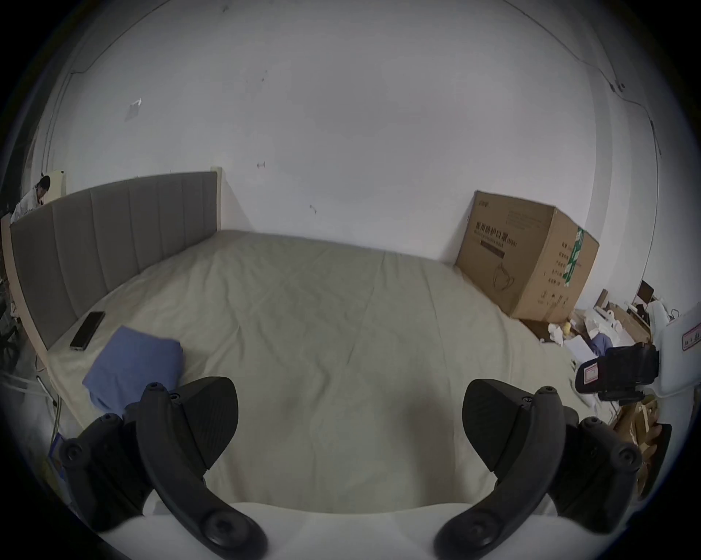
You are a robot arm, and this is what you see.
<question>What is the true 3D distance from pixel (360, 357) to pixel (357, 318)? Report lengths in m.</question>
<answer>0.142 m or so.</answer>
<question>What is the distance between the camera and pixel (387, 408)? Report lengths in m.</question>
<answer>Looks like 0.313 m.</answer>
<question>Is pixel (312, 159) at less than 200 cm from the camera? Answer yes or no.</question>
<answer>Yes.</answer>
